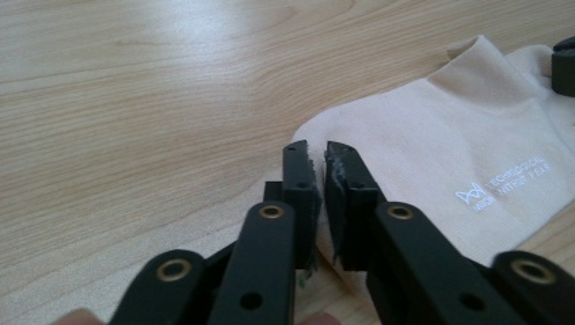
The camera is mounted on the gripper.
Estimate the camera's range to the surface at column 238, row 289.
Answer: The depth is 0.051 metres.
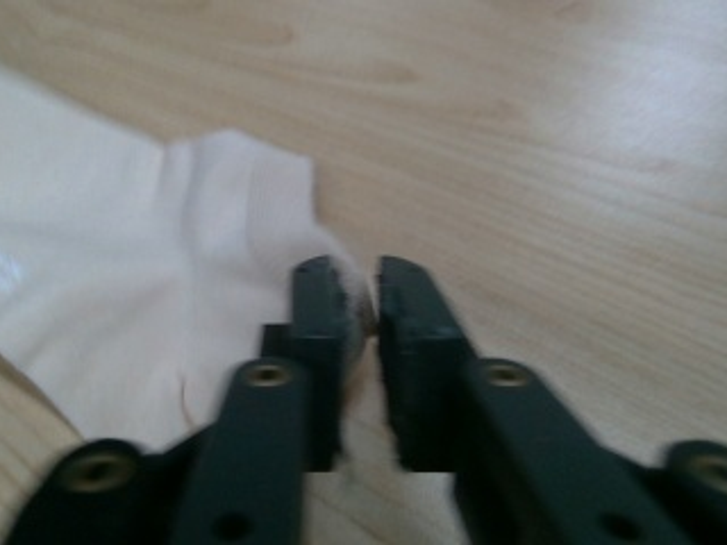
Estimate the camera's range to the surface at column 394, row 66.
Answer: The depth is 0.176 metres.
